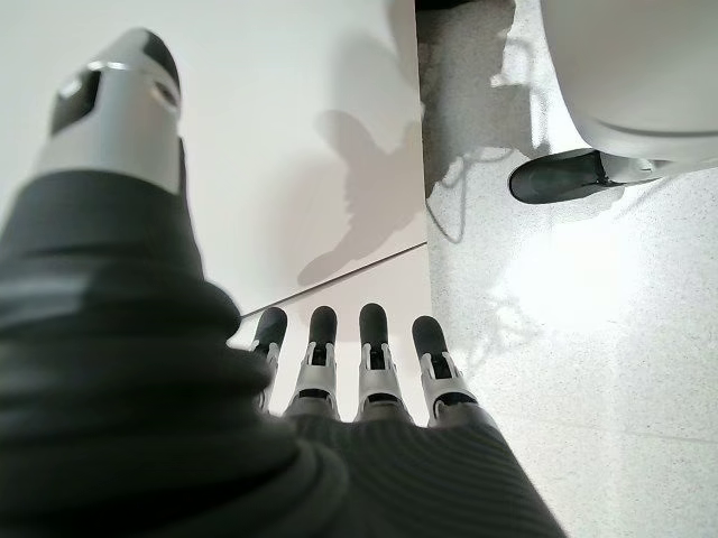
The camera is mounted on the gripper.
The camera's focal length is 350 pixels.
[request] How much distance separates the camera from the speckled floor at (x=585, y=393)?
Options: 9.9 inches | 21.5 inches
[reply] 21.5 inches
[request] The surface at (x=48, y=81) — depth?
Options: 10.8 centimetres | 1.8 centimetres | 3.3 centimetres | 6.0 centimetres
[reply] 10.8 centimetres
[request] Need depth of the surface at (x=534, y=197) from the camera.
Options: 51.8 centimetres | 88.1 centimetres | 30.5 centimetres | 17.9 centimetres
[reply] 51.8 centimetres
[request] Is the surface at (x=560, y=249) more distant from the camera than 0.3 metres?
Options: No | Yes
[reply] Yes
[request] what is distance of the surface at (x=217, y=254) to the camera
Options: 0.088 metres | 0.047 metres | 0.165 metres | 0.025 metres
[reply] 0.165 metres
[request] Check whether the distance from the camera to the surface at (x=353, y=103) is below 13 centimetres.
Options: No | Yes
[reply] No
